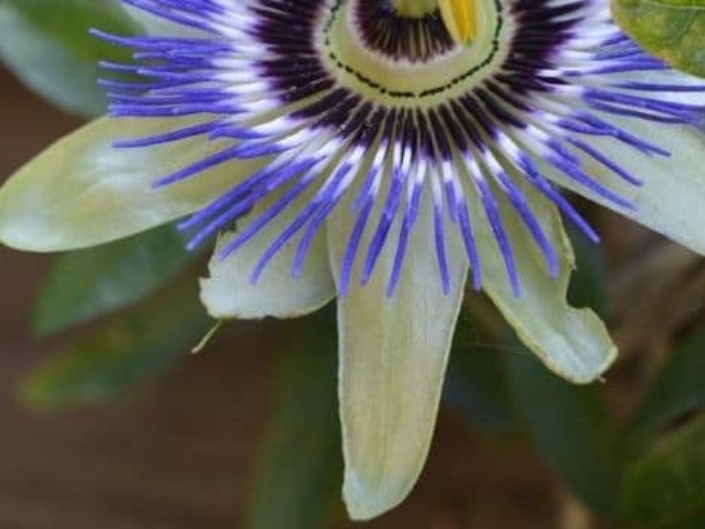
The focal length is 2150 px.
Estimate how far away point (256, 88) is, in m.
0.22
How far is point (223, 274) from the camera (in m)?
0.20
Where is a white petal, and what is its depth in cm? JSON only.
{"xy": [393, 365], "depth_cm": 19.8}
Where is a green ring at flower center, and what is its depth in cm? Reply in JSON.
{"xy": [410, 63], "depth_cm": 22.2}
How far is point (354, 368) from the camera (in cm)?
19.8
